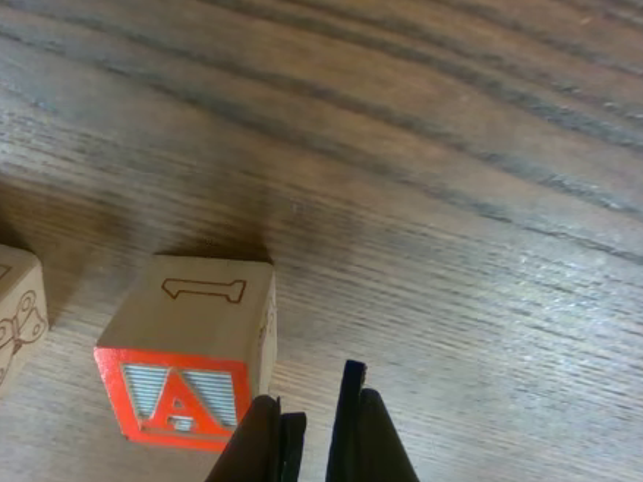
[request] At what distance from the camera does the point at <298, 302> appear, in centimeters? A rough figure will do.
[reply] roughly 11 centimeters
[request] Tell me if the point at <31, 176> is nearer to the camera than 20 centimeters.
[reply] yes
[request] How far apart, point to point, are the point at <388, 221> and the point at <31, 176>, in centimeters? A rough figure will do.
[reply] roughly 8 centimeters
